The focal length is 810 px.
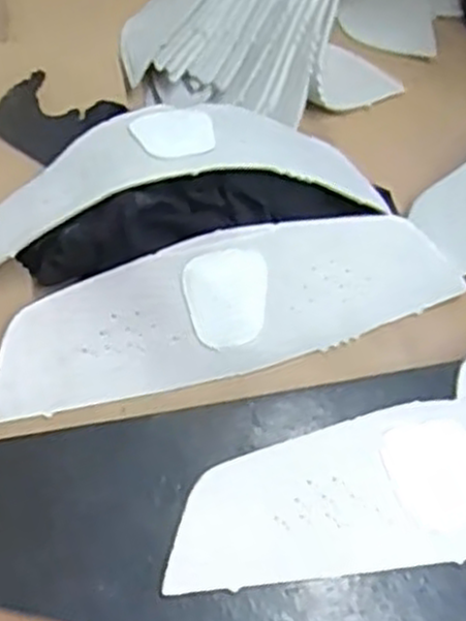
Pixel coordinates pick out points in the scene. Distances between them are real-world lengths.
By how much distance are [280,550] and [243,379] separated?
77mm

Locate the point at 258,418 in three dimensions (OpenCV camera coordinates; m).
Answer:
(0.009, 0.040, 0.300)

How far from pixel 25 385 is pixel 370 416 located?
13.3 centimetres

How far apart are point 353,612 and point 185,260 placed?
14.2 cm

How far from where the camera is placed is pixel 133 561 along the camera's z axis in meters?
0.270

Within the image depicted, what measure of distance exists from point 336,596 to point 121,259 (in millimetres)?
147

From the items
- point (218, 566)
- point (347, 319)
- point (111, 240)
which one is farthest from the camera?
point (347, 319)

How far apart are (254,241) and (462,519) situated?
12.9 cm

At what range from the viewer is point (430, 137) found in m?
0.419

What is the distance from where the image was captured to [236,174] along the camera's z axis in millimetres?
330

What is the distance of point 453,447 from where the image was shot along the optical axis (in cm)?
30.3

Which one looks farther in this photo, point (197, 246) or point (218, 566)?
point (197, 246)

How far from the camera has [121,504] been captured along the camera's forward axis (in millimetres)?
277

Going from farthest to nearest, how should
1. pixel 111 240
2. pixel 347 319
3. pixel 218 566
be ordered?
pixel 347 319, pixel 111 240, pixel 218 566

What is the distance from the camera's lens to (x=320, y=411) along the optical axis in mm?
304

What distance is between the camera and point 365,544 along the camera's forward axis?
0.285 m

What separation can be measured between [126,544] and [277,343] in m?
0.106

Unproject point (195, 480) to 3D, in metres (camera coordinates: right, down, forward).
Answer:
(-0.013, 0.061, 0.286)

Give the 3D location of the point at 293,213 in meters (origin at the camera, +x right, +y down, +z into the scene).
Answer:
(0.024, -0.038, 0.331)

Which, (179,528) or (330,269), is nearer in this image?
(179,528)

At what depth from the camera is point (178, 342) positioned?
0.324m

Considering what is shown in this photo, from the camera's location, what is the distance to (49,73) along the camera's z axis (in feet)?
1.274
